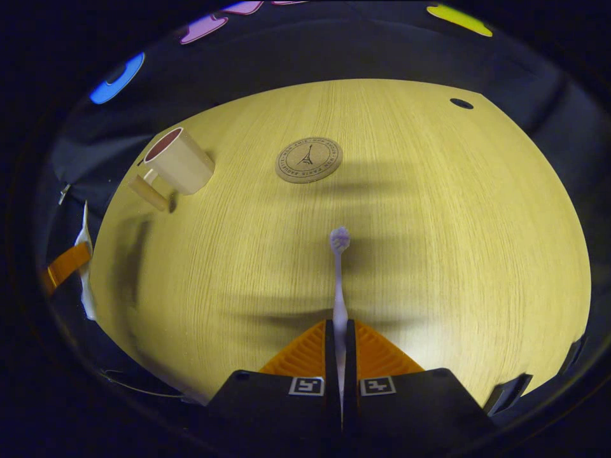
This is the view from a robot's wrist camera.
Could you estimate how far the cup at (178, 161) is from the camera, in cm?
22.7
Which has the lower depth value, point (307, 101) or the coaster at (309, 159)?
coaster at (309, 159)
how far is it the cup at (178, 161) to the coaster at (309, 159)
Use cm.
18.5
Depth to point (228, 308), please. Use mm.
196
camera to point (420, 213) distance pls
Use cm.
18.8
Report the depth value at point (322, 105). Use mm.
329
